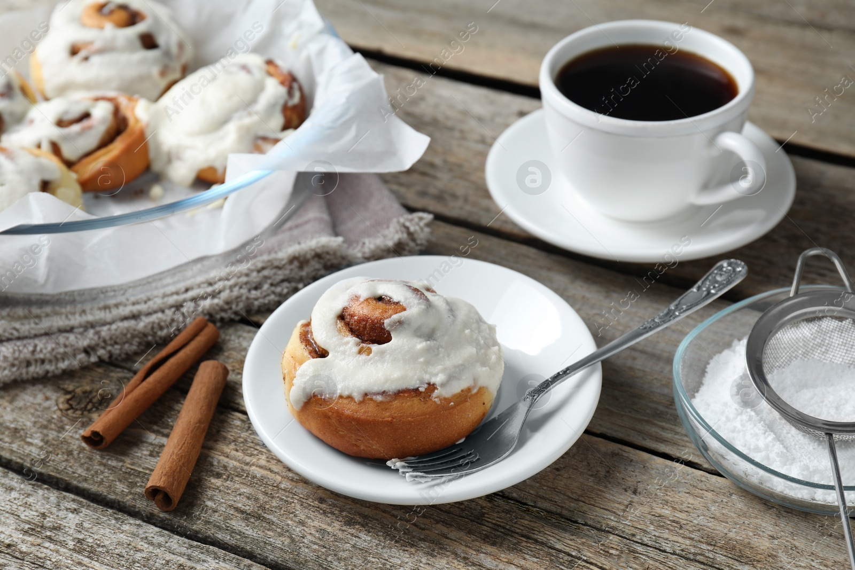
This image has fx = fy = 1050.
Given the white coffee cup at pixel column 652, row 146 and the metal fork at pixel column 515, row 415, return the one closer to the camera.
The metal fork is in front.
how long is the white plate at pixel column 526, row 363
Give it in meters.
Approximately 0.151 meters.
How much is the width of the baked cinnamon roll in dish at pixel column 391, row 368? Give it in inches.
I'd estimate 3.5 inches.
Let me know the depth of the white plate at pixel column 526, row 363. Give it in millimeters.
Depth: 462 millimeters.
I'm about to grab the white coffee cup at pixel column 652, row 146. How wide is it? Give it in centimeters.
I'd put it at 10.0 centimeters.
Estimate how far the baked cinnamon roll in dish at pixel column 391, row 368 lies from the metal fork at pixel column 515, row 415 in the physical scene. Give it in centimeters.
I get 5.6 centimeters.
